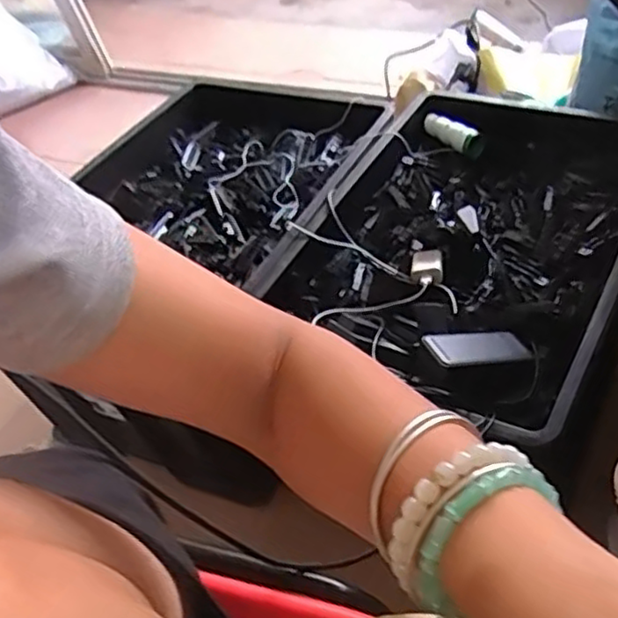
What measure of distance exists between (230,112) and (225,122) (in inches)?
0.82

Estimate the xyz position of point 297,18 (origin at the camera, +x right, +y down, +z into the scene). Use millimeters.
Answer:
(-6, -930, 2259)

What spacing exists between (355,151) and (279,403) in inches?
31.97

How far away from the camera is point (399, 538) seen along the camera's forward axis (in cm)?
21.0

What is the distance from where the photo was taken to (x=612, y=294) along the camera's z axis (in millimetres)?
712

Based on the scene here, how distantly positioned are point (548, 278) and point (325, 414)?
2.118ft

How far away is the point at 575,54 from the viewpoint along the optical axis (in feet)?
4.264

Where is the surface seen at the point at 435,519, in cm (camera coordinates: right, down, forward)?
(4.0, 6.5, 19.7)

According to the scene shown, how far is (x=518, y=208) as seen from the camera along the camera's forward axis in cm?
92.5

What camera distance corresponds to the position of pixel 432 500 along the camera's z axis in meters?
0.207

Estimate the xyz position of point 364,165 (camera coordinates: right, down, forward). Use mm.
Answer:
(95, -217, 1038)

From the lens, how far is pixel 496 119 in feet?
3.399

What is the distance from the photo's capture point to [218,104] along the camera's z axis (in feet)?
4.155

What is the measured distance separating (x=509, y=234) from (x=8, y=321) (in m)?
0.770

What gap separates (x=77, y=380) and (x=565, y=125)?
900mm

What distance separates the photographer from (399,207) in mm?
986

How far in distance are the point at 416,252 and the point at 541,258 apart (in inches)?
6.74

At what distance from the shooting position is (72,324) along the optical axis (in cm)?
24.5
